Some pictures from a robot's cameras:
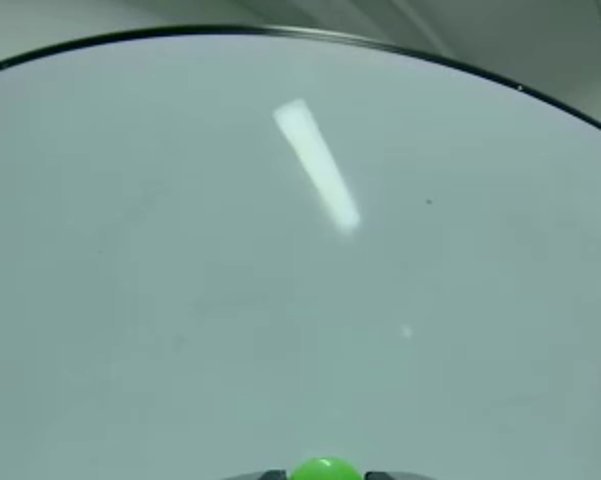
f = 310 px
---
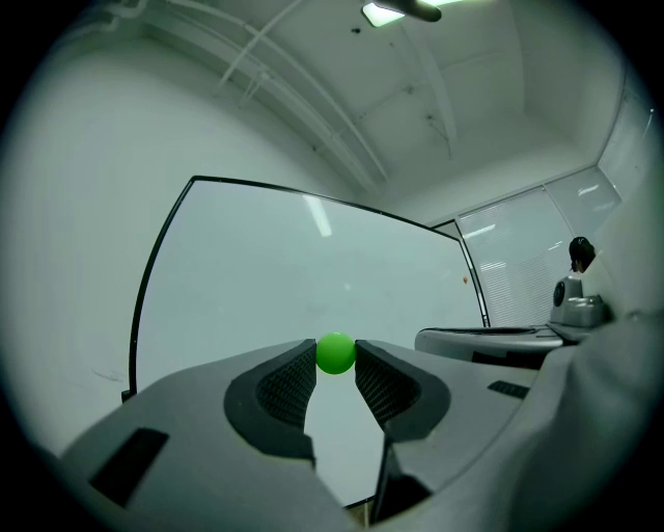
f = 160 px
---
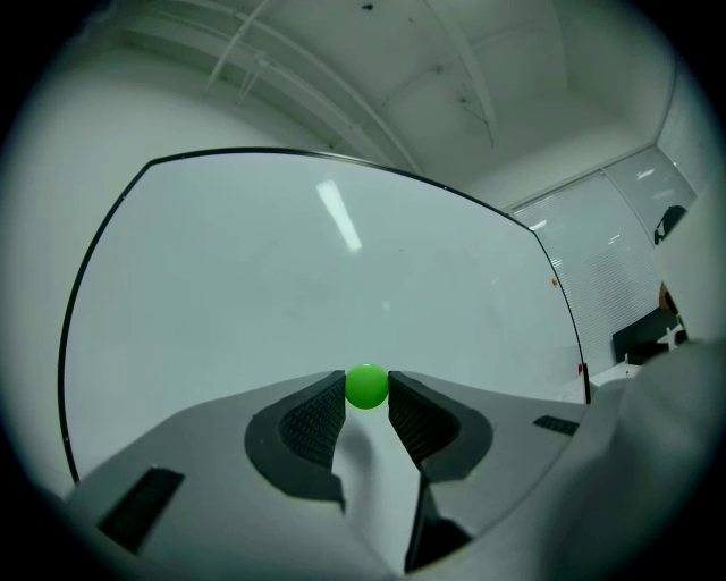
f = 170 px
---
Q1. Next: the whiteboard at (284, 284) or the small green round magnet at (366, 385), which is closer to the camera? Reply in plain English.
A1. Checking the whiteboard at (284, 284) against the small green round magnet at (366, 385), the one with less depth is the small green round magnet.

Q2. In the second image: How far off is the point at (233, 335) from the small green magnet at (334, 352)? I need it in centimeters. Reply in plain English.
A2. The real-world distance between the small green magnet at (334, 352) and the point at (233, 335) is approximately 24 centimeters.

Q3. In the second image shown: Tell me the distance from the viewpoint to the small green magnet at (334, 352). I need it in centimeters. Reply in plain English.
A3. The distance from the camera to the small green magnet at (334, 352) is 10 centimeters.

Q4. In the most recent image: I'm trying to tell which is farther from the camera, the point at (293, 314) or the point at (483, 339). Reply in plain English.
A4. Measured from the camera, the farther of the point at (293, 314) and the point at (483, 339) is the point at (483, 339).

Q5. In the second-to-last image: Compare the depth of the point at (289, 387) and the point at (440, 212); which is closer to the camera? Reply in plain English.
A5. Between the point at (440, 212) and the point at (289, 387), the nearer to the camera turns out to be the point at (289, 387).

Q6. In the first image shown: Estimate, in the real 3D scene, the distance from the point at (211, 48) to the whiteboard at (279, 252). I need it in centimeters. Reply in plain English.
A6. The vector from the point at (211, 48) to the whiteboard at (279, 252) has a length of 20 centimeters.

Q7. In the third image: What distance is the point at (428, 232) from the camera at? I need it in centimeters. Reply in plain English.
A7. The distance between the lens and the point at (428, 232) is 25 centimeters.

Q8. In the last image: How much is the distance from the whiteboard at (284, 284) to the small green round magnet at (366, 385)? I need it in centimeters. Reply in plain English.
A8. As the crow flies, the whiteboard at (284, 284) to the small green round magnet at (366, 385) is 11 centimeters.

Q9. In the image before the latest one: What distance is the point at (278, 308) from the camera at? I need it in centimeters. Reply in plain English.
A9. The point at (278, 308) is at a depth of 30 centimeters.

